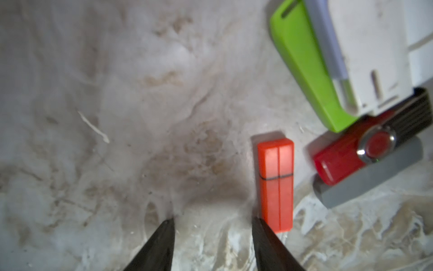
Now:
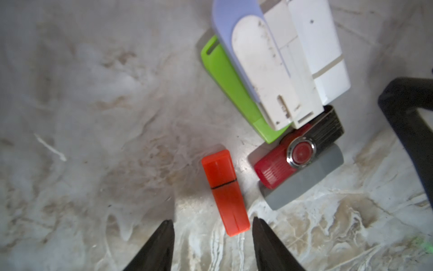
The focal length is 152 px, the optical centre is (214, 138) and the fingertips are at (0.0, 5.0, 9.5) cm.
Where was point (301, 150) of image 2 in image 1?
[378, 142]
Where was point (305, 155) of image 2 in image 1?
[380, 147]
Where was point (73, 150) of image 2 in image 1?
[117, 131]
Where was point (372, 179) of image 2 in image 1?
out of view
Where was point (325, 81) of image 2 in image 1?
[424, 55]
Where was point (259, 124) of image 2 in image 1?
[331, 109]
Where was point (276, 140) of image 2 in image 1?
[345, 128]
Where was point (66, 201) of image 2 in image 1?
[107, 185]
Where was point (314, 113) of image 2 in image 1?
[400, 97]
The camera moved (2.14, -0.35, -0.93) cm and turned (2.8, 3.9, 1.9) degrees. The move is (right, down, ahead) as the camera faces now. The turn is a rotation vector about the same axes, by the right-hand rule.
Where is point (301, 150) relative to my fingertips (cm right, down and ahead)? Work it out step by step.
Same point in image 1: (378, 142)
Lens distortion: small
Corrected for the turn = (378, 142) rotated by (-2.8, -3.9, -1.9) degrees = (357, 144)
Parallax in x = 357 - 301 = 56 px
Pixels from centre = 357 - 214 = 143 px
Depth = (focal length · move right - pixels from centre · move ahead) / parallax = (152 · 2.14 - 143 · (-0.93)) / 56 = (325.28 - (-132.99)) / 56 = 458.27 / 56 = 8.2 cm
Right of the camera = (x - centre x) · depth / focal length = (301 - 214) · 8.2 / 152 = 4.7 cm
Down from the camera = (y - centre y) · depth / focal length = (150 - 138) · 8.2 / 152 = 0.6 cm
From the fingertips = (right, down, depth) - fingertips = (4.7, 0.6, 8.2) - (0.0, 5.0, 9.5) = (4.7, -4.4, -1.3) cm
If I closed now, would that point be between the fingertips? no
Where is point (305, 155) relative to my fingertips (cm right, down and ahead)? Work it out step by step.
Same point in image 1: (380, 147)
Lens distortion: small
Corrected for the turn = (380, 147) rotated by (-2.8, -3.9, -1.9) degrees = (360, 149)
Parallax in x = 360 - 305 = 55 px
Pixels from centre = 360 - 214 = 146 px
Depth = (focal length · move right - pixels from centre · move ahead) / parallax = (152 · 2.14 - 146 · (-0.93)) / 55 = (325.28 - (-135.78)) / 55 = 461.06 / 55 = 8.4 cm
Right of the camera = (x - centre x) · depth / focal length = (305 - 214) · 8.4 / 152 = 5.0 cm
Down from the camera = (y - centre y) · depth / focal length = (155 - 138) · 8.4 / 152 = 0.9 cm
From the fingertips = (right, down, depth) - fingertips = (5.0, 0.9, 8.4) - (0.0, 5.0, 9.5) = (5.0, -4.1, -1.1) cm
If I closed now, would that point be between the fingertips? no
